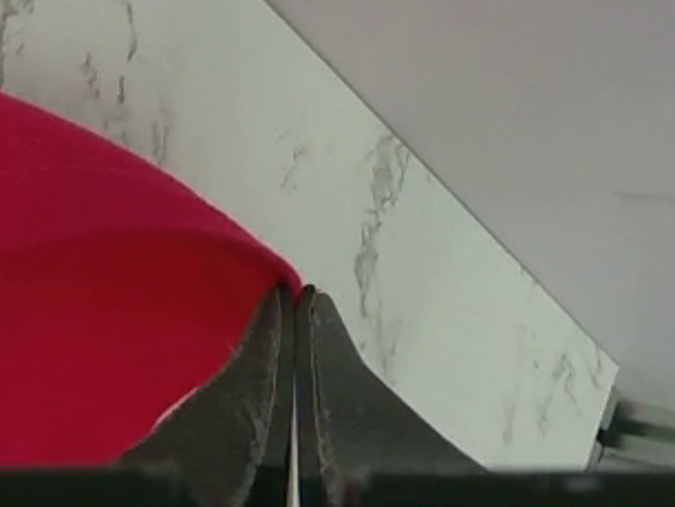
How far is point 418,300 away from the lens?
34.0 centimetres

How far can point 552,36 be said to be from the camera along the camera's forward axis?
24.0 cm

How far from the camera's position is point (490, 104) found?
28.4 centimetres

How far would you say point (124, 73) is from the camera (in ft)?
0.81

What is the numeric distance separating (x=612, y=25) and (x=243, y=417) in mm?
176

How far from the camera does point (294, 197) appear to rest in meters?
0.29

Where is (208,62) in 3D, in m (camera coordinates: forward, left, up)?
(0.266, 0.041, 0.060)

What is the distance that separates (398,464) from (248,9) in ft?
0.73

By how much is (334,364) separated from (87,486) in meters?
0.08

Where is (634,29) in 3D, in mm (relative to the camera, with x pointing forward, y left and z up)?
(225, -78, 59)

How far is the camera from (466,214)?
1.176 ft

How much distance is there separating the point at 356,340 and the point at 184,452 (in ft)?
0.78

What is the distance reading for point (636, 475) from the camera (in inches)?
1.41

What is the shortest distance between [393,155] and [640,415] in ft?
0.81

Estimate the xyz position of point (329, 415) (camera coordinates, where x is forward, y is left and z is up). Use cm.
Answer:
(9.3, 0.1, -1.7)

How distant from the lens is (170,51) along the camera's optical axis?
256mm

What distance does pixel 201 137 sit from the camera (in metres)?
0.27

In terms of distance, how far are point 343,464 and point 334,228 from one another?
0.752 ft
